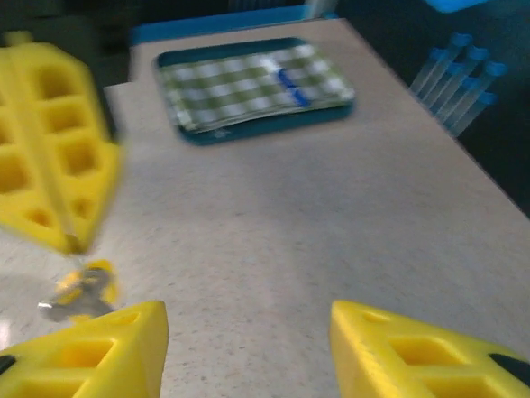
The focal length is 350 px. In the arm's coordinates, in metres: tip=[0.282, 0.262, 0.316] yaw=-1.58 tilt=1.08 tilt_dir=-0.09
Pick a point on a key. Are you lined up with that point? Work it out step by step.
Key: pixel (57, 308)
Where the gripper would land if lowered straight down: below the image
Offset right in the image ≈ -0.063 m
Offset up in the image ≈ 0.010 m
Image right, in the arm's axes = (cos(yaw), sin(yaw)) = (cos(-1.58), sin(-1.58)) = (-0.009, -1.000)
Image up, in the arm's axes = (-sin(yaw), cos(yaw)) = (1.000, -0.009)
Move = offset right × image right + offset up × image up = -0.063 × (-0.009, -1.000) + 0.010 × (1.000, -0.009) = (0.011, 0.063) m
Target = tip + move = (0.282, 0.262) + (0.011, 0.063) = (0.293, 0.325) m
Distance to move = √(0.011² + 0.063²) = 0.064 m
Lined up (within 0.02 m)? 0.064 ≥ 0.02, so no
